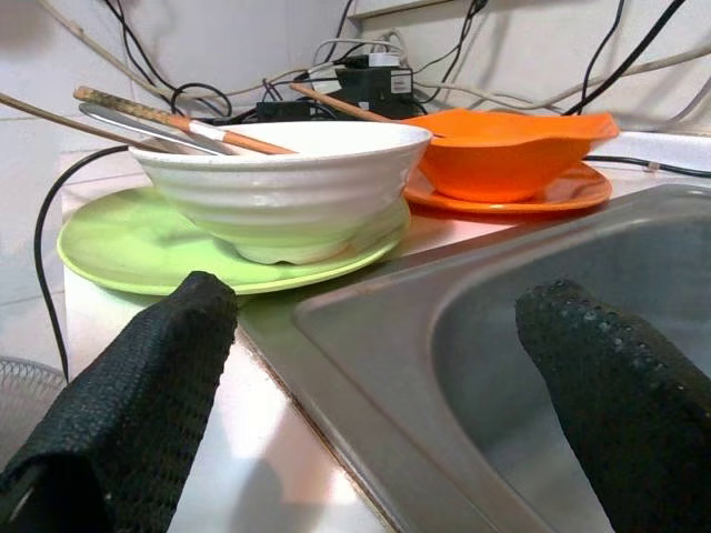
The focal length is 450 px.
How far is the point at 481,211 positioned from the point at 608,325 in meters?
0.255

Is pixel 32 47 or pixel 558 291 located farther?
pixel 32 47

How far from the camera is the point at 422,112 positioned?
73.3cm

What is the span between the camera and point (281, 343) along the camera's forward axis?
0.178 metres

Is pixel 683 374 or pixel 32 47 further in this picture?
pixel 32 47

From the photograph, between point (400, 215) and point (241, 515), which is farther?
point (400, 215)

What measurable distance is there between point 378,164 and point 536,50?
1.600 feet

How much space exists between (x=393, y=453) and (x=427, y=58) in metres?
0.734

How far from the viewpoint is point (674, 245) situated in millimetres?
340

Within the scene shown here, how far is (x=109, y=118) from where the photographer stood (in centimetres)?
24.7

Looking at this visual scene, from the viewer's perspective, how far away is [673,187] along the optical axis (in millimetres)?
405

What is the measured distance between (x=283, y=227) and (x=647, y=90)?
1.549 ft

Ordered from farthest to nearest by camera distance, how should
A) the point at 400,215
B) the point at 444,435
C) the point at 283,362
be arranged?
the point at 400,215 → the point at 283,362 → the point at 444,435

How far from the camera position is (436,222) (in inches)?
12.79

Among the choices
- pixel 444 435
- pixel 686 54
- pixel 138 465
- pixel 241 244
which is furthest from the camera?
pixel 686 54

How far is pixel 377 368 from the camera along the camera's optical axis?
167 millimetres

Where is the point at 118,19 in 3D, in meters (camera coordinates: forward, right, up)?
(0.677, -0.362, 0.369)

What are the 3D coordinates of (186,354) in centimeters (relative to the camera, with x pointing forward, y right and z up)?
(7.4, -2.8, -1.6)

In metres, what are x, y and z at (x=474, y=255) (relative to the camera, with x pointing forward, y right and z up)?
(0.269, 0.072, 0.003)

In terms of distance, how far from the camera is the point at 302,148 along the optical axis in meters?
0.315

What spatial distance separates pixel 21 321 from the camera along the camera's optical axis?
0.739 metres

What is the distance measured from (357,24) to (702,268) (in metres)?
0.763

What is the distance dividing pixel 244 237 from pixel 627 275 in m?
0.285
